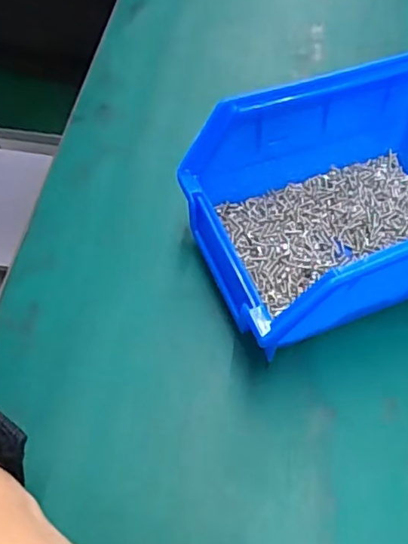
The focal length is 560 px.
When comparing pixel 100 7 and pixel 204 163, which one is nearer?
pixel 204 163

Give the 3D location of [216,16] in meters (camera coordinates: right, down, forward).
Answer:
(0.010, -0.188, 0.421)

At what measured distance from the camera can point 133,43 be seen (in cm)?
41.0

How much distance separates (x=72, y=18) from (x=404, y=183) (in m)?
0.496

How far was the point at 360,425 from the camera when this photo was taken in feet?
0.819

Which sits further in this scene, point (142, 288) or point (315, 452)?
point (142, 288)

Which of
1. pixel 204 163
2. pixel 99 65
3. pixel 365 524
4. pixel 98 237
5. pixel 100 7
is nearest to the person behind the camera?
pixel 365 524

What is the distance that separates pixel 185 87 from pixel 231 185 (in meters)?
0.118

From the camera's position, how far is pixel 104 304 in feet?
0.953

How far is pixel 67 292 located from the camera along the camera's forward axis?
0.292 m

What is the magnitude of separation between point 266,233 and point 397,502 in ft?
0.465

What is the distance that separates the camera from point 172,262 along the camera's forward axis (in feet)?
1.000

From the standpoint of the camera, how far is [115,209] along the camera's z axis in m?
0.326

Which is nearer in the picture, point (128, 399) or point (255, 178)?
point (128, 399)

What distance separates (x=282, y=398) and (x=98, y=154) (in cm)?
18.6

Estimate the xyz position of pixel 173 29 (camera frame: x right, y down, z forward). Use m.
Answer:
(-0.022, -0.178, 0.420)

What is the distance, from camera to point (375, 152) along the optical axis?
0.322m

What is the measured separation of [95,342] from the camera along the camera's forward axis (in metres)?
0.279

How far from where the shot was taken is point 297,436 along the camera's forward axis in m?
0.249

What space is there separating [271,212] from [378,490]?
0.149m

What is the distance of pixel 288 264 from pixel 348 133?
0.083m

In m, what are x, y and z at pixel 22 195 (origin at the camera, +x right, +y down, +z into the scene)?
(-0.404, -0.170, 1.277)

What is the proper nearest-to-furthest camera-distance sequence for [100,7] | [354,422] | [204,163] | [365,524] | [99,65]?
[365,524], [354,422], [204,163], [99,65], [100,7]
